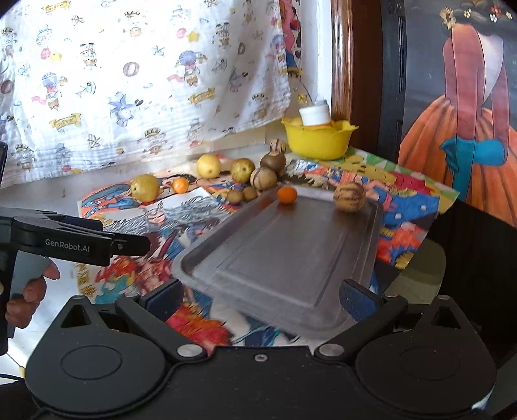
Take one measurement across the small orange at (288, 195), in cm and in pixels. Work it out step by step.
Actual size: about 3.3 cm
Edges: (277, 195), (297, 195)
Size in the image = 297 - 277 = 20 px
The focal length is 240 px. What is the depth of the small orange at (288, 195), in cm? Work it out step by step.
Distance from the camera = focal length * actual size / size in the image = 240 * 3.3 / 20 = 39.6 cm
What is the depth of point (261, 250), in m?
0.302
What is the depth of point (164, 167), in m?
0.554
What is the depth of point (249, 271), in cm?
26.9
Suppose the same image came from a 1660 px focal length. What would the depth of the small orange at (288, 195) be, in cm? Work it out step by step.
Distance from the camera = focal length * actual size / size in the image = 1660 * 3.3 / 20 = 273.9 cm
